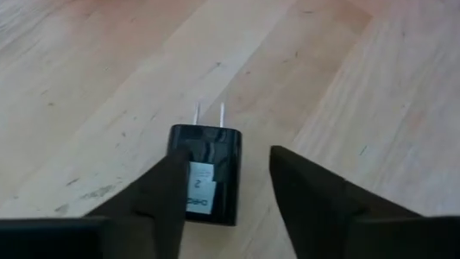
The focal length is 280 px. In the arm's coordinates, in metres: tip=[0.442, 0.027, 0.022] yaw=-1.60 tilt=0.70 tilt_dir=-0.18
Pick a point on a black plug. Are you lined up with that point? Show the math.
Black plug: at (204, 174)
Spot straight below the gripper: (227, 155)
Offset right in the picture ~ -0.010 m
Offset up in the picture ~ -0.008 m
Picture right, in the arm's axes = (cos(yaw), sin(yaw)) = (cos(-1.60), sin(-1.60)) = (-0.029, -1.000)
Picture up, in the arm's axes = (-sin(yaw), cos(yaw)) = (1.000, -0.029)
Move = offset right * picture right + offset up * picture up = -0.010 * (-0.029, -1.000) + (-0.008) * (1.000, -0.029) = (-0.008, 0.010) m
New position = tip + move = (0.442, 0.027) + (-0.008, 0.010) = (0.434, 0.037) m
Length of the move = sqrt((-0.008)**2 + 0.010**2) = 0.013 m
Lined up (within 0.02 m)? 0.013 < 0.02, so yes
